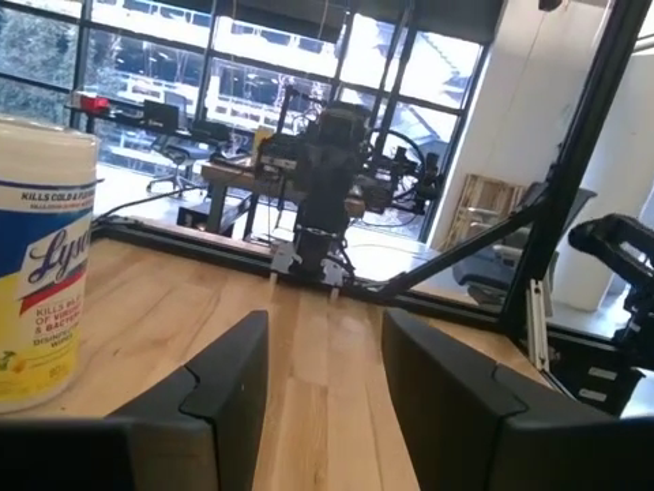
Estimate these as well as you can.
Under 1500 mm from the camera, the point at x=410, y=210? No
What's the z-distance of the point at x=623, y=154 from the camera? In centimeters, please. Depth: 396 cm.
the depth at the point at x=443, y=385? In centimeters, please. I'd say 8 cm.
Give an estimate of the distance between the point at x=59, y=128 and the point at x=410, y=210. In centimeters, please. It's about 190 cm.
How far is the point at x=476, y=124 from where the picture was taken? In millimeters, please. I'd say 4249 mm.
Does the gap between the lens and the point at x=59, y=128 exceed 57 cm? No
